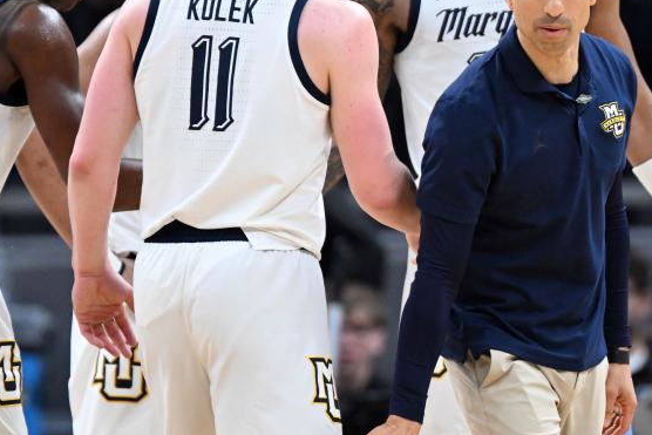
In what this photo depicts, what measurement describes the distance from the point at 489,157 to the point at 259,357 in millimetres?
787

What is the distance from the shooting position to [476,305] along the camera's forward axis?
950 centimetres

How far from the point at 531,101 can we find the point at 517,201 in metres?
0.29

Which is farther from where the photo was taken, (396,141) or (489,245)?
(396,141)

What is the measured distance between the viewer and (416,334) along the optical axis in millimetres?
9099

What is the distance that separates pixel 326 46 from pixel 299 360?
0.81 m

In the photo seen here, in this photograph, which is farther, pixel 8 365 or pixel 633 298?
pixel 633 298

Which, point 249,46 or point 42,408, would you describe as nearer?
point 249,46

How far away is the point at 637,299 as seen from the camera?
60.2 feet

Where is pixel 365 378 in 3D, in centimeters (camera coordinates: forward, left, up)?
(1814, -19, -79)

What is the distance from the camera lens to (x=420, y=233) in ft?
31.0

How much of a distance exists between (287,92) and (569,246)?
0.83 meters

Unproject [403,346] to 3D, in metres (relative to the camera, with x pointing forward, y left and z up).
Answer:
(9.14, -0.19, -0.32)

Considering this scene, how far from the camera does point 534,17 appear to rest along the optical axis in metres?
9.38

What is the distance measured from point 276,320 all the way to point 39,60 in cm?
135

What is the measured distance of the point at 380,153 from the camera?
9.56 metres

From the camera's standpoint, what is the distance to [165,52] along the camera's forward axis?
956 cm

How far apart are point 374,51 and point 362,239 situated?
9573 mm

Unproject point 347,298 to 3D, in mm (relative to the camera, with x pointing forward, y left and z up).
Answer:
(18540, -109, -408)

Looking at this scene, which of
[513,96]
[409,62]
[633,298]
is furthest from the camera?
[633,298]

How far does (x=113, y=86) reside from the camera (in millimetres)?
9654

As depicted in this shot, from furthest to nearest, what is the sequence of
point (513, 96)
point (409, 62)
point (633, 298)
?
1. point (633, 298)
2. point (409, 62)
3. point (513, 96)

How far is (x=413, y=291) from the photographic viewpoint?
916cm
